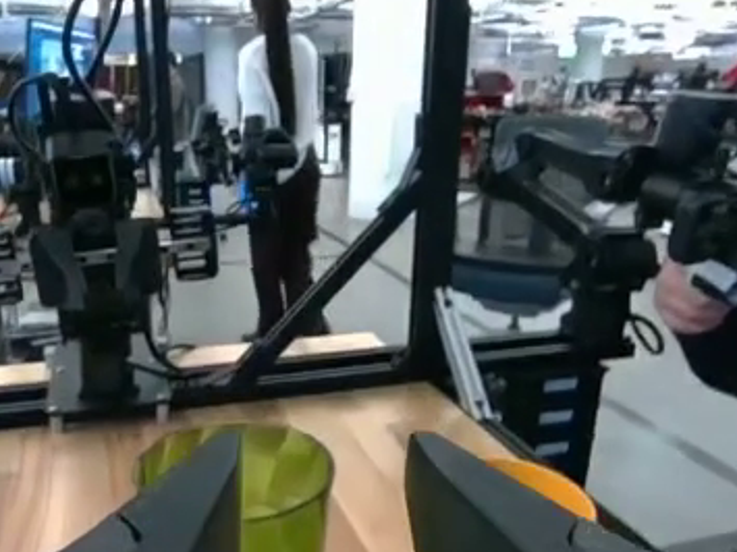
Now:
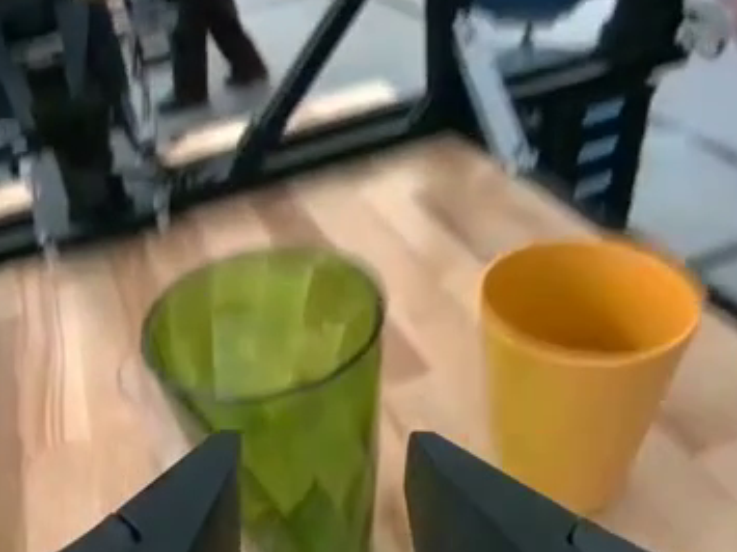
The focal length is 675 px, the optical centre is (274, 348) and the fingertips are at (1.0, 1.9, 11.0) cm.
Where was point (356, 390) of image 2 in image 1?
[298, 540]
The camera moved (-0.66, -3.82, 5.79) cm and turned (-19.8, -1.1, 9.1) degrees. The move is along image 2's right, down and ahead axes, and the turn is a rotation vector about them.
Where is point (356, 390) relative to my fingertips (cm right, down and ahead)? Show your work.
Same point in image 1: (298, 540)
Lens distortion: small
Without the rotation = (298, 540) rotated by (19.8, 1.1, -9.1) degrees = (321, 296)
Disparity in y = 296 - 390 = -94 px
Pixels from centre = 296 - 348 = -52 px
Depth = (focal length · move down - pixels from centre · move ahead) / disparity = (675 · (-3.82) - (-52) · 5.79) / (-94) = (-2578.5 - (-301.08)) / (-94) = -2277.42 / (-94) = 24.2 cm
Right of the camera = (x - centre x) · depth / focal length = (356 - 274) · 24.2 / 675 = 2.9 cm
Down from the camera = (y - centre y) · depth / focal length = (390 - 348) · 24.2 / 675 = 1.5 cm
Offset = (right, down, depth) - fingertips = (2.9, 1.5, 24.2) - (1.0, 1.9, 11.0) = (1.9, -0.4, 13.2) cm
Between the fingers? no
